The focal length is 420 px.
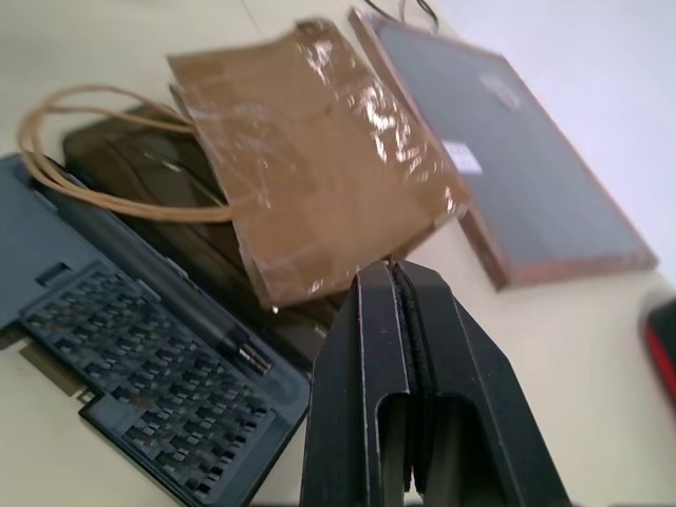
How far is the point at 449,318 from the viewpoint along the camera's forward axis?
0.229 feet

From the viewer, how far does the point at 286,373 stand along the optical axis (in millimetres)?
223

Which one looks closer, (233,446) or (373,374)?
(373,374)

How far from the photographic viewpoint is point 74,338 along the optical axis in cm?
18.7

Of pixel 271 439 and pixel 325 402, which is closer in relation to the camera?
pixel 325 402

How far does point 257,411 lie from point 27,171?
0.176 m

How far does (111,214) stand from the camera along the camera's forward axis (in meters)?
0.224

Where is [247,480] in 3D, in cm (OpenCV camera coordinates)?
(-3.8, 10.3, 18.6)

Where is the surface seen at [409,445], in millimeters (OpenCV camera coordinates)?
(12, 29, 63)

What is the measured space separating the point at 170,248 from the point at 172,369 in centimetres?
6.8

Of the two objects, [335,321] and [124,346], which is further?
[124,346]

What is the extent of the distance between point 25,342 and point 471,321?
0.640ft

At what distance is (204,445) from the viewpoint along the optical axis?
0.607 feet

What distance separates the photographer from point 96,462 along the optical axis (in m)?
0.173

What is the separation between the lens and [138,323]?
202 mm

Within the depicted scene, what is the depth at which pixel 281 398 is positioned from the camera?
21.4 centimetres

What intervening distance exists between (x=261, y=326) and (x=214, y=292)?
0.104ft
